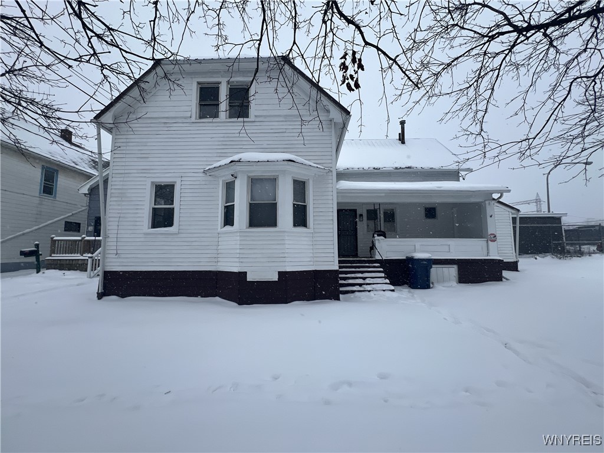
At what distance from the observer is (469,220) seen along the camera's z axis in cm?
1255

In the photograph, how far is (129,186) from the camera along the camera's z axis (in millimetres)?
8344

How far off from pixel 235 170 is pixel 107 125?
14.0ft

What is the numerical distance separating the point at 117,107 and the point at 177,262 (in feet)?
15.5

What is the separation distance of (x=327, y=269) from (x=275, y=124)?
14.6ft

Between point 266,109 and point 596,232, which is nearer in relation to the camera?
point 266,109

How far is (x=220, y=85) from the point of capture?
873 cm

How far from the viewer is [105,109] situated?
8.11 meters

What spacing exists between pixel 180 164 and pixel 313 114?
13.5 feet

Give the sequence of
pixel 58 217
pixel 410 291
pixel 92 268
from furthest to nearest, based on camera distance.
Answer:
pixel 58 217, pixel 92 268, pixel 410 291

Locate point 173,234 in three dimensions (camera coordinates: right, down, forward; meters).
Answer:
(-3.61, 0.22, 8.23)

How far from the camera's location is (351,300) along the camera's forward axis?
798 centimetres

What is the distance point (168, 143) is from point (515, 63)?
324 inches

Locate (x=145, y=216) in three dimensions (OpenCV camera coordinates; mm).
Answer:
(-4424, -292, 8258)

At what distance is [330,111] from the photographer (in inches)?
324

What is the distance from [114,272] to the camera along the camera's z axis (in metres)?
8.16

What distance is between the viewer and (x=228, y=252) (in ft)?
25.8

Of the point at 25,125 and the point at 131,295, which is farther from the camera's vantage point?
the point at 25,125

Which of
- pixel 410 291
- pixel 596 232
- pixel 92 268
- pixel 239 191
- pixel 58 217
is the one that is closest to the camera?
pixel 239 191

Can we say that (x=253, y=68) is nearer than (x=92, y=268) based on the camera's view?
Yes

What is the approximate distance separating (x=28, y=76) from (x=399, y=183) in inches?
421

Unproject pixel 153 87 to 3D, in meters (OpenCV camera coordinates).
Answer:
(-4.28, -4.02, 8.43)

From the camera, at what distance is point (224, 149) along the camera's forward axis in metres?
8.45
